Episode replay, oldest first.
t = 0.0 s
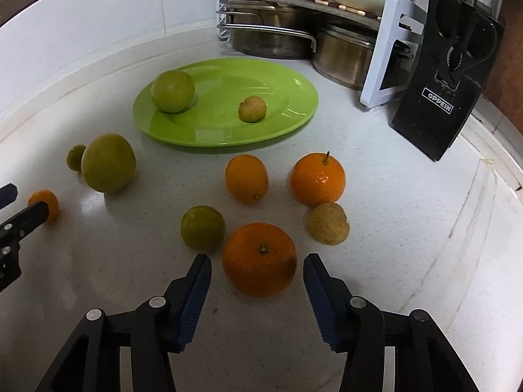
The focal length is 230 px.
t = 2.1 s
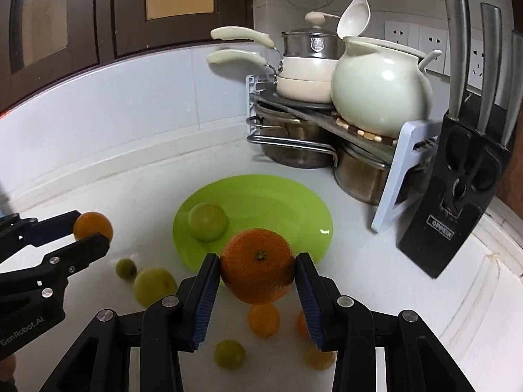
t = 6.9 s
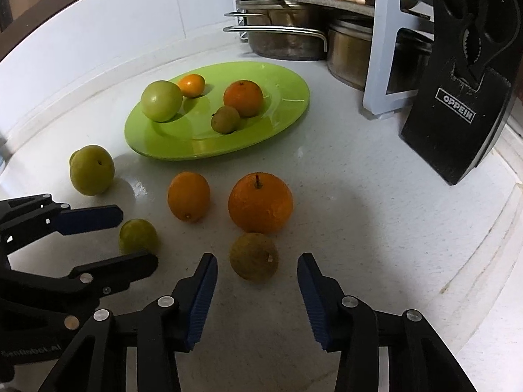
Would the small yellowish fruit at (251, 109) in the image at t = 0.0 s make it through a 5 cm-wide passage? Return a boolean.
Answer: True
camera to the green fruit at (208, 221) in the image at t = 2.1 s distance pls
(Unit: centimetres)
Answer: 27.7
